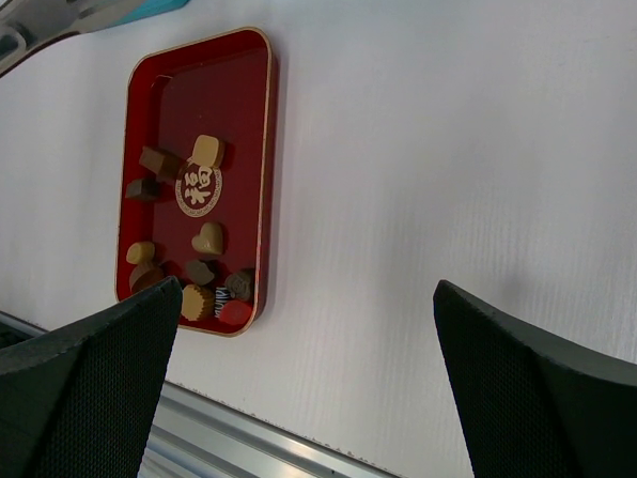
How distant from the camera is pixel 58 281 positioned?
1.545 ft

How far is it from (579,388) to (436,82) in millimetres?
234

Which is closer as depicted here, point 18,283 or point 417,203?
point 417,203

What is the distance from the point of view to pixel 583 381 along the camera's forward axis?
69 mm

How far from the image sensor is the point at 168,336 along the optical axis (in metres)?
0.137

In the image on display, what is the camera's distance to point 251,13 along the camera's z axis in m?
0.344

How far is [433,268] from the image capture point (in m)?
0.261

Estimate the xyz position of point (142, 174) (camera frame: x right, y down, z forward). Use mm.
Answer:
(-166, -61, 393)

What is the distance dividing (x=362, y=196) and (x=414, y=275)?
0.209 feet

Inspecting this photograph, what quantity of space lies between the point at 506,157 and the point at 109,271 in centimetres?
37.8

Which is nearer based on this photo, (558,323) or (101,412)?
(101,412)

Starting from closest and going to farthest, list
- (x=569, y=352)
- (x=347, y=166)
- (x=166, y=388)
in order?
(x=569, y=352)
(x=347, y=166)
(x=166, y=388)

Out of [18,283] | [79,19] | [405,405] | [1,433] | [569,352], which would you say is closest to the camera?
[1,433]

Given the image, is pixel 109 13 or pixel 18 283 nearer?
pixel 109 13

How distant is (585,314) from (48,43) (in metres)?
0.318

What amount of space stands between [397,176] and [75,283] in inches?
14.77

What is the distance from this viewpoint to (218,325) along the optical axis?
0.325m

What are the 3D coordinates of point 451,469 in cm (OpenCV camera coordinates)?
(8.0, 13.8, 25.0)

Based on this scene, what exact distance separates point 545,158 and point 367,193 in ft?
0.355

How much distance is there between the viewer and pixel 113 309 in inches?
4.34

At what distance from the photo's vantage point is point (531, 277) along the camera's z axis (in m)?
0.233

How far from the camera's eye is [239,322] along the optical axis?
12.45 inches

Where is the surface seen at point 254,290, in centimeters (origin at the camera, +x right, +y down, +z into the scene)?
(-4.8, 3.8, 31.3)
